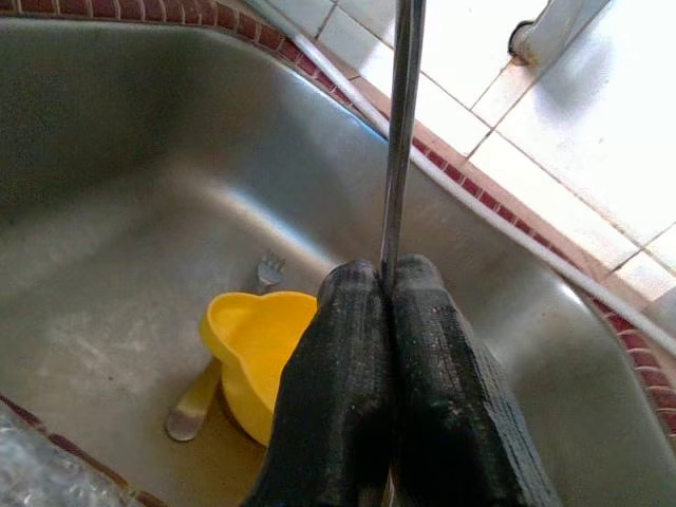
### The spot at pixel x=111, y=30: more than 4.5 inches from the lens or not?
Yes.

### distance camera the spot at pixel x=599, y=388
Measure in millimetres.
I'd say 313 millimetres.

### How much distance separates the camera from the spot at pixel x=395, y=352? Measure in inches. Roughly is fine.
The camera is 3 inches from the spot at pixel x=395, y=352.

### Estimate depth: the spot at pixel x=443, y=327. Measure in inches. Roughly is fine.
Maybe 3 inches.

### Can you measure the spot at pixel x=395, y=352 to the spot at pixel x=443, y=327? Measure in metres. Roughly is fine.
Estimated: 0.01 metres.

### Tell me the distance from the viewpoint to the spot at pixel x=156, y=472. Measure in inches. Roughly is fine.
The spot at pixel x=156, y=472 sits about 9 inches away.

